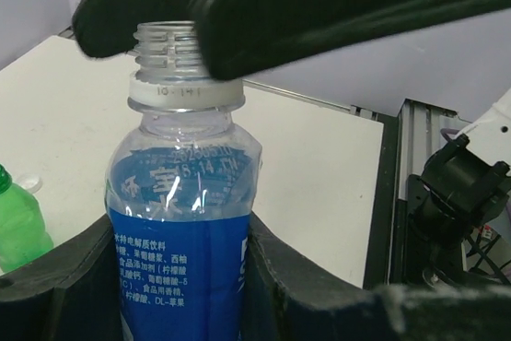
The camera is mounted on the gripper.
please estimate depth for the blue bottle seen at (183, 167)
Measure in inches.
Answer:
roughly 3.9 inches
Give the distance from the end effector fingertips to the green bottle seen at (7, 213). Measure in inches.
Answer:
roughly 11.7 inches
Tell me the distance between the camera and the blue label seen at (180, 257). Measure in inches.
Answer:
roughly 3.8 inches
